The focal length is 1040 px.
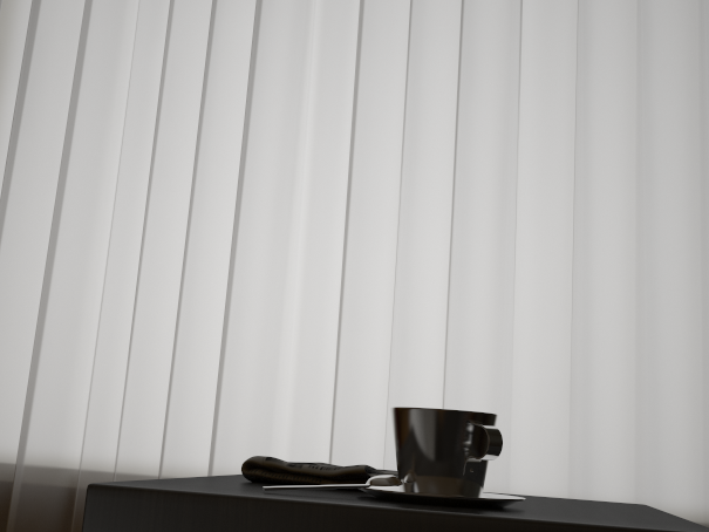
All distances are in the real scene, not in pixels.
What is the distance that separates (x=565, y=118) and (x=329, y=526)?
4.25 ft

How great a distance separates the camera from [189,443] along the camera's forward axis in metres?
2.04

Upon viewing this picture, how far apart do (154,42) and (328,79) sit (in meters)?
0.43

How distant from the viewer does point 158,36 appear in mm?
2240

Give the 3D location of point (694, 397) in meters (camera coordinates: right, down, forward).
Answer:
(0.58, 0.22, 1.79)

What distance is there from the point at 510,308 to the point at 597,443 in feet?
0.89

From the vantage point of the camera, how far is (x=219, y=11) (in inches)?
85.7

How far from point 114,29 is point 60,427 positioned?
0.86m

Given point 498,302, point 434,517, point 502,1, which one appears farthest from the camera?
point 502,1

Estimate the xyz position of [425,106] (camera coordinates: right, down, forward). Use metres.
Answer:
(0.14, -0.31, 2.02)

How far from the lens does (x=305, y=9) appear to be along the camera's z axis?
212cm

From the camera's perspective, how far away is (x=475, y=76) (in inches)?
78.1

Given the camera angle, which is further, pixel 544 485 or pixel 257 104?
pixel 257 104

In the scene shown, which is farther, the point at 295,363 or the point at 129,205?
the point at 129,205

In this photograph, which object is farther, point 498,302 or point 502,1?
point 502,1

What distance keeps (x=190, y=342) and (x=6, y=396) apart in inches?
17.5

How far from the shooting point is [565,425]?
1841mm

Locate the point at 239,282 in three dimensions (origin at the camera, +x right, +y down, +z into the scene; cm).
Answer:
(-23, 3, 204)

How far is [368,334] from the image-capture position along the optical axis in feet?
6.47

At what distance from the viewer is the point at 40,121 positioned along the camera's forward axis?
2.29m

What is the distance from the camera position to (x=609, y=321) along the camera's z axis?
186cm

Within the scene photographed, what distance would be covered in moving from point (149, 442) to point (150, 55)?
0.82 meters

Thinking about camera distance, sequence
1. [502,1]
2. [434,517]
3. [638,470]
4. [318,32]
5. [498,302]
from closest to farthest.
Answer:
[434,517] → [638,470] → [498,302] → [502,1] → [318,32]
